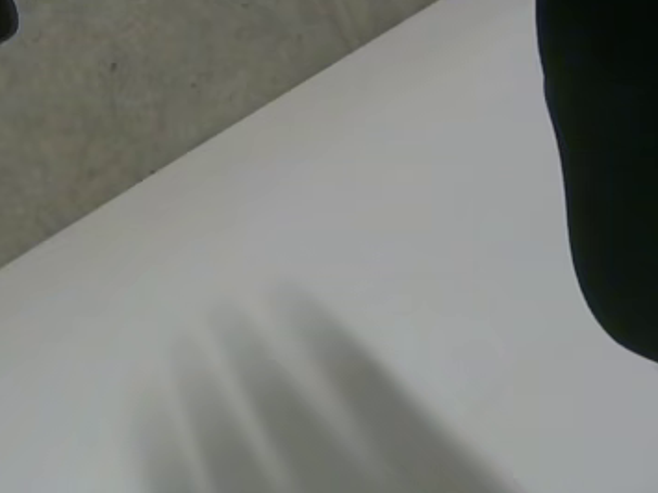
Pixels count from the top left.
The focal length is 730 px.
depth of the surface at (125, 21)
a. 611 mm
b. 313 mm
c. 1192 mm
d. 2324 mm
a. 611 mm
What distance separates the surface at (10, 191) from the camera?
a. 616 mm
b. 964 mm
a. 616 mm
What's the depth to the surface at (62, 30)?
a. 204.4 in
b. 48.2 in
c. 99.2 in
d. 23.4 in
d. 23.4 in
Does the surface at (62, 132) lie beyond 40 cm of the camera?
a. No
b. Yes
b. Yes
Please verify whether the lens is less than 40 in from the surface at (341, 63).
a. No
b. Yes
b. Yes
